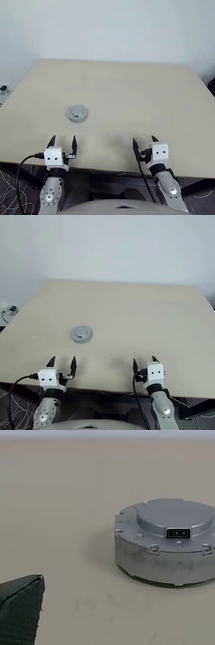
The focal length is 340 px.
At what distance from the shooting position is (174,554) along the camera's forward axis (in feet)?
0.687

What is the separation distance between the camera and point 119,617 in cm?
19.4

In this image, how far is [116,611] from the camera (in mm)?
199

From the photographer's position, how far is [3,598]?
0.076m

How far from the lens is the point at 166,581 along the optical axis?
219 mm

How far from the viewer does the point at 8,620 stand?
74 mm

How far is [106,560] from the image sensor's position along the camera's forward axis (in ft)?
0.823

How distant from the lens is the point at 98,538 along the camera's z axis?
28.1 cm

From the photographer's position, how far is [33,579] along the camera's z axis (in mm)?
97
